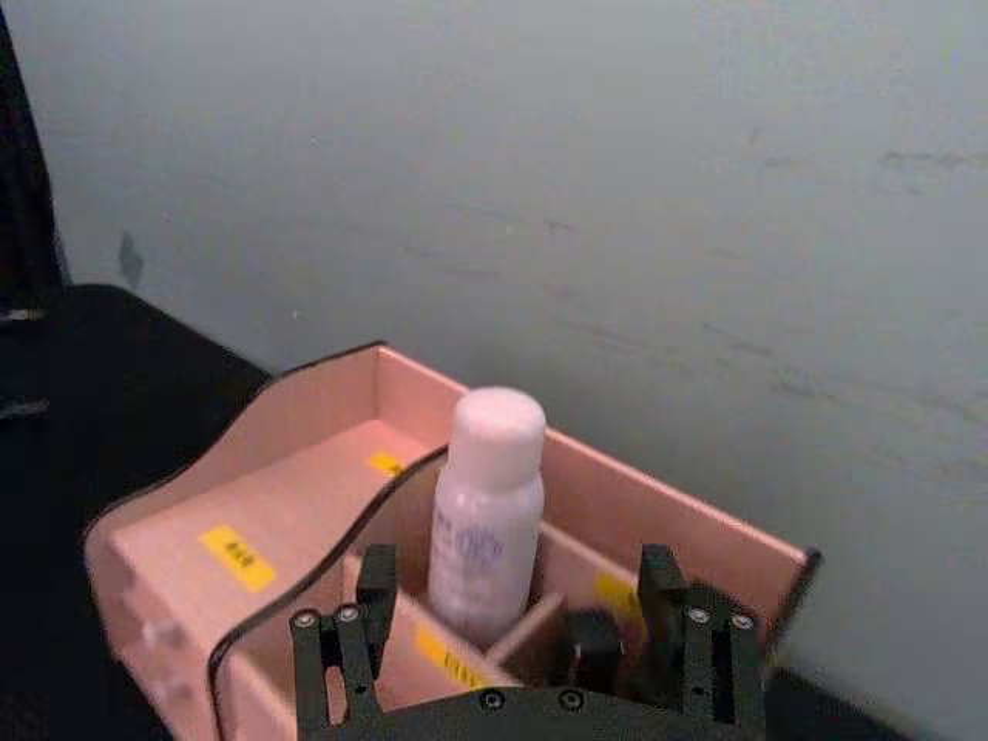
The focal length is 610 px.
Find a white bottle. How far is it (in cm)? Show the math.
Location: (488, 493)
Edge pixels: (435, 508), (537, 524)
Size in pixels = sqrt((537 - 435)^2 + (524 - 508)^2) = 103 px
Actual size: about 4.0 cm
Distance from the camera = focal length * actual size / size in pixels = 610 * 4.0 / 103 = 23.7 cm
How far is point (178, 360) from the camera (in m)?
0.648
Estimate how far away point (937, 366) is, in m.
0.279
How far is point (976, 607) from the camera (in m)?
0.301
